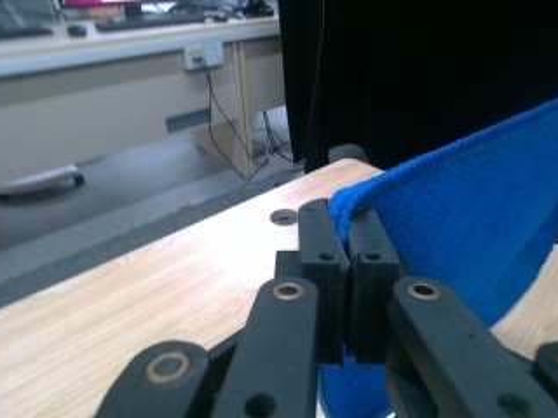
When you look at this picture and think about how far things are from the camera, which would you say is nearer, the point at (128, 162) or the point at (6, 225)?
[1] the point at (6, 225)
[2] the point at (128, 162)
[1]
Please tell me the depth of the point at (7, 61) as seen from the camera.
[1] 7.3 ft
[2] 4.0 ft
[2]
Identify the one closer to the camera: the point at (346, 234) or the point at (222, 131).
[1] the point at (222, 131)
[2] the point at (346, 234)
[2]
